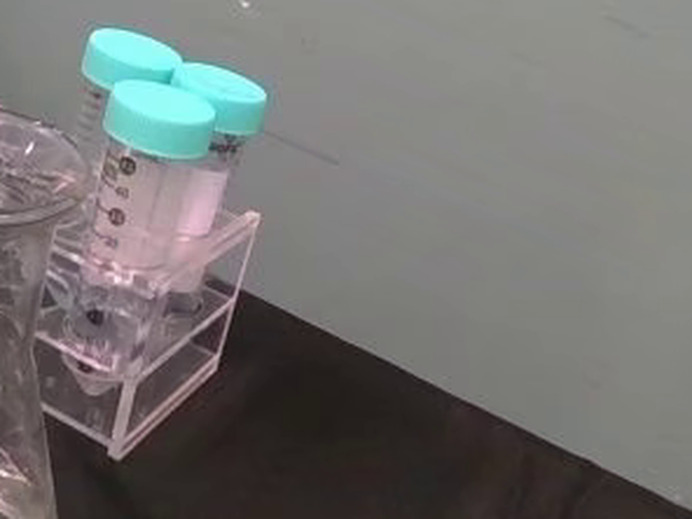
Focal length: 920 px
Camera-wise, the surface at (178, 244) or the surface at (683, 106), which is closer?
The surface at (178, 244)
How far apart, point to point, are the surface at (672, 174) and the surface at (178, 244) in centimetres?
Approx. 42.1 cm
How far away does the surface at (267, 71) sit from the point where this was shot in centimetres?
Approx. 70.2 cm
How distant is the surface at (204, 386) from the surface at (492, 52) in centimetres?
Approx. 36.6 cm
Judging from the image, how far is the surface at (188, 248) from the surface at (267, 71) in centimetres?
Approx. 40.6 cm
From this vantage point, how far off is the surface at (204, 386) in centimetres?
Approx. 37.5 cm
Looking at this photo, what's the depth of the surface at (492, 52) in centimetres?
Approx. 64.0 cm
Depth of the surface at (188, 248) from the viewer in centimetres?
Approx. 32.1 cm
